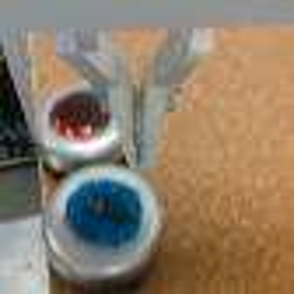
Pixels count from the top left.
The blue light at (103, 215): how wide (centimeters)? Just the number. 3.8
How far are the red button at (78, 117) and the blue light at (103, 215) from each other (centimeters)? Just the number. 7.5
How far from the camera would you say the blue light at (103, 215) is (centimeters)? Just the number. 19.9
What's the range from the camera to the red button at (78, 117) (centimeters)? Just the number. 24.2
